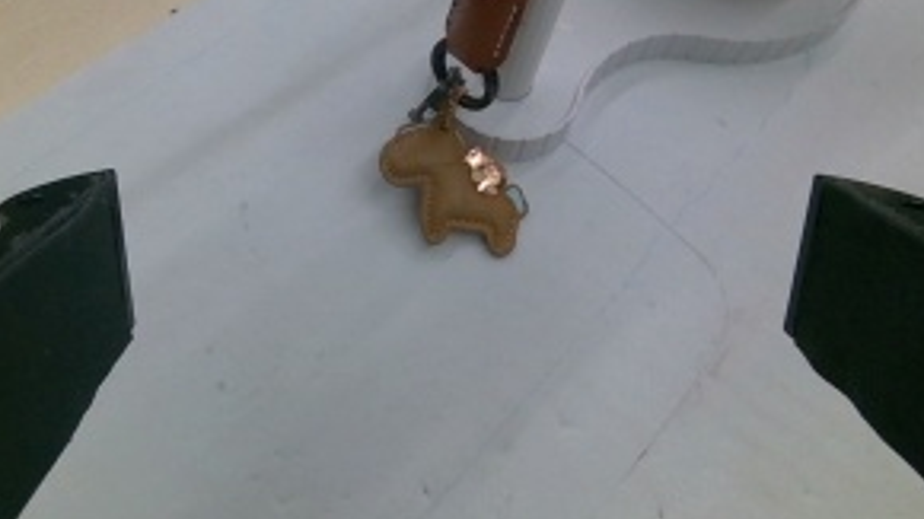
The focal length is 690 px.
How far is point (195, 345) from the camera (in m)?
0.224
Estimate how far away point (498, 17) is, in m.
0.204
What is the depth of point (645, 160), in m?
0.267
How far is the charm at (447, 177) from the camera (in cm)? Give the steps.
Real span ≈ 5.5 cm
Endpoints: (412, 125), (499, 255)
Span in the image = sqrt((499 - 412)^2 + (255 - 125)^2) = 156 px
Depth = focal length * real span / span in the image = 690 * 5.5 / 156 = 24.3 cm
